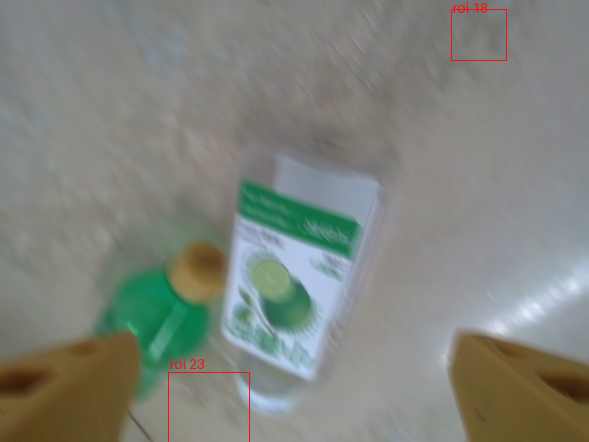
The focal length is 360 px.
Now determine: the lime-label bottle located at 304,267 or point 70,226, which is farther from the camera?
Looks like point 70,226.
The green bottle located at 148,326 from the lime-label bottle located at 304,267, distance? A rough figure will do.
roughly 0.10 meters
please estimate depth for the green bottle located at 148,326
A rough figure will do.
It's 0.20 meters away.
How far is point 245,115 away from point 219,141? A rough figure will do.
Approximately 0.02 meters.
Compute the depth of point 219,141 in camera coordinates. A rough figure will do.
Looks like 0.20 meters.
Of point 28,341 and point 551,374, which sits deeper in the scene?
Point 28,341, by depth.
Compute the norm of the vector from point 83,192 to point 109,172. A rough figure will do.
Just about 0.04 meters.
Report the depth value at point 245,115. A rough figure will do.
Estimated at 0.18 meters.
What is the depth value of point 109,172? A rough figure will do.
It's about 0.24 meters away.
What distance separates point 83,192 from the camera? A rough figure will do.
Point 83,192 sits about 0.26 meters away.
